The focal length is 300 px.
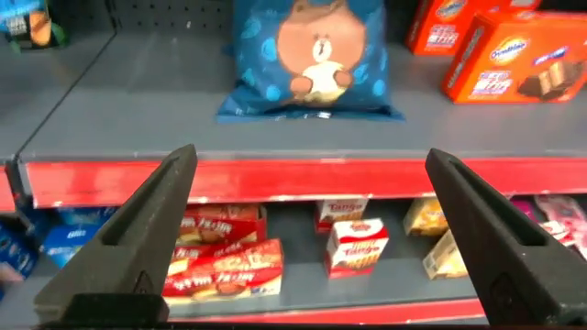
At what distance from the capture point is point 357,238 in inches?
22.84

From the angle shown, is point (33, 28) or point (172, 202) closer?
point (172, 202)

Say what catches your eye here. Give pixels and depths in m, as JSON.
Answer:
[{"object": "bear-printed blue bag", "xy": [312, 55], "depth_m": 0.309}]

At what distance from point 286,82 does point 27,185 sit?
25.9cm

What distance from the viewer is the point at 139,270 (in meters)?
0.075

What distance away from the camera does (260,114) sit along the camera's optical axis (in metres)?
0.339

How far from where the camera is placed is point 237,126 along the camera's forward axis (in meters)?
0.327

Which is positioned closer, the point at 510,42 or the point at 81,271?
the point at 81,271

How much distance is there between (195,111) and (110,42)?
226mm

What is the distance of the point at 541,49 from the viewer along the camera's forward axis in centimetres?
36.3

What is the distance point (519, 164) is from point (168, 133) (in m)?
0.384

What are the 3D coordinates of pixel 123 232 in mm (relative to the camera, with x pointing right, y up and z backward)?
(-45, -18, -80)

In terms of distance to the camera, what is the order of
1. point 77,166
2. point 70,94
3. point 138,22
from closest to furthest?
point 77,166 < point 70,94 < point 138,22

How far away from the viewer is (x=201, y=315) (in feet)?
1.900

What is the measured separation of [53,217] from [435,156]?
2.469 feet

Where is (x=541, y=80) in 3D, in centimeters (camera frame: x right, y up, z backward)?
(32.8, 11.1, -39.4)

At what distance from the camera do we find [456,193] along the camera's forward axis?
0.100m

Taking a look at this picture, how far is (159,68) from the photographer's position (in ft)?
1.318
